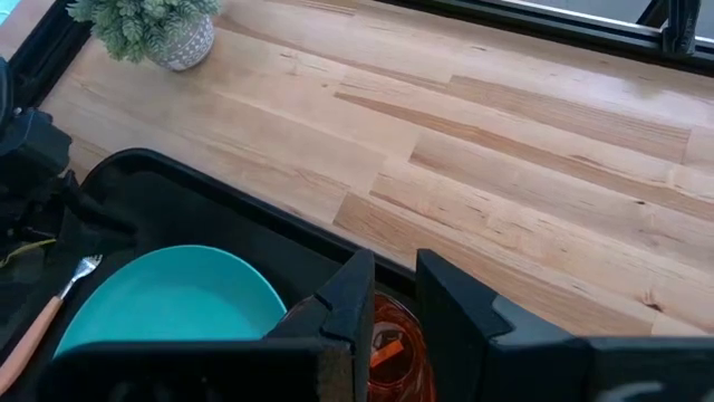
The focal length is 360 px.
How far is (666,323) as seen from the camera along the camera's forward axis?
29.1 centimetres

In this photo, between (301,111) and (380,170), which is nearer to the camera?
(380,170)

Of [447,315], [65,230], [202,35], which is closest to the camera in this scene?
[447,315]

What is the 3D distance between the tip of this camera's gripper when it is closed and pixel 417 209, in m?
0.25

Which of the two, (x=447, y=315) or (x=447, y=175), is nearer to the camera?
(x=447, y=315)

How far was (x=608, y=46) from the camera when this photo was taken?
36.4 cm

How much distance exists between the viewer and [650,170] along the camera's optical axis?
32.8 centimetres

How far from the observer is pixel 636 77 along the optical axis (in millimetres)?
356

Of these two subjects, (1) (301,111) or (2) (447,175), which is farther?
(1) (301,111)

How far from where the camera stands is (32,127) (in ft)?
0.87

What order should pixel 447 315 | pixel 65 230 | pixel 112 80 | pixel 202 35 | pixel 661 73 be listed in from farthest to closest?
pixel 112 80 → pixel 202 35 → pixel 661 73 → pixel 65 230 → pixel 447 315

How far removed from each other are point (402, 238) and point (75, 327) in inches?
13.12

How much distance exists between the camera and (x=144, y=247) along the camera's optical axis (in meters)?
0.40

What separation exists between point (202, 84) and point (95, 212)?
207mm

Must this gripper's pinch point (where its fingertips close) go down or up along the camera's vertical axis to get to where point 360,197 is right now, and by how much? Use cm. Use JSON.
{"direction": "up", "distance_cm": 2.3}

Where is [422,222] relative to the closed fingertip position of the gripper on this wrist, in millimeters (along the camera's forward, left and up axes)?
(244, -46, -2)

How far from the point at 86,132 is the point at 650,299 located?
2.139 feet

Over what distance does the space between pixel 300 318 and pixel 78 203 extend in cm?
35.9

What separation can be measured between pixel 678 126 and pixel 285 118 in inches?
15.53

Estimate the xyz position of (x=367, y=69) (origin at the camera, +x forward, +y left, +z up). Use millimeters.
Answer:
(419, -4, 153)

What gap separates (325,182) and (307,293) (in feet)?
0.38

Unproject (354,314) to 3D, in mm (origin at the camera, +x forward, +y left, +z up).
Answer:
(67, 2, -21)

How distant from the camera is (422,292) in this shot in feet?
0.32

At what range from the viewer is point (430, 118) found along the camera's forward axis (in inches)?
15.17

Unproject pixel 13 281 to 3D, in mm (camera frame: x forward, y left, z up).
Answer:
(240, 233, -53)

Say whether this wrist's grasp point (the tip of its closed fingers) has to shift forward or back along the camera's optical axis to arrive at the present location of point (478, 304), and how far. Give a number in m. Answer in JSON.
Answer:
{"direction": "back", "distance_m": 0.038}

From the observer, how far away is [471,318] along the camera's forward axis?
6.6 cm
